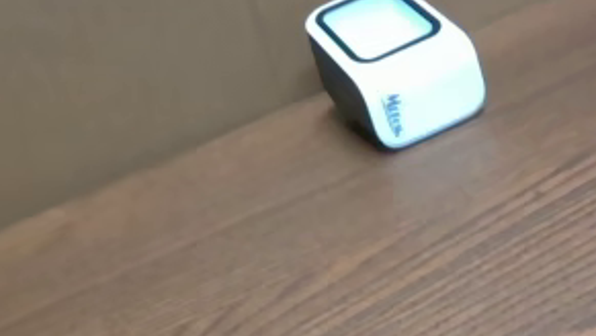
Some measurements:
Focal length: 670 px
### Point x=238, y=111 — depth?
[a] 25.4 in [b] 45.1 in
a

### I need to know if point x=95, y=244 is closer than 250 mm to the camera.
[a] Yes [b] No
b

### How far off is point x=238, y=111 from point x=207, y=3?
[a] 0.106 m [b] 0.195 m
a

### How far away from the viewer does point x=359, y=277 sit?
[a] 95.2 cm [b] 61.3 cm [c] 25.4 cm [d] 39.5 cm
d

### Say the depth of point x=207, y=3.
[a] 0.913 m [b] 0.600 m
b

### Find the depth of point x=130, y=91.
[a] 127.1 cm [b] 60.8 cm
b

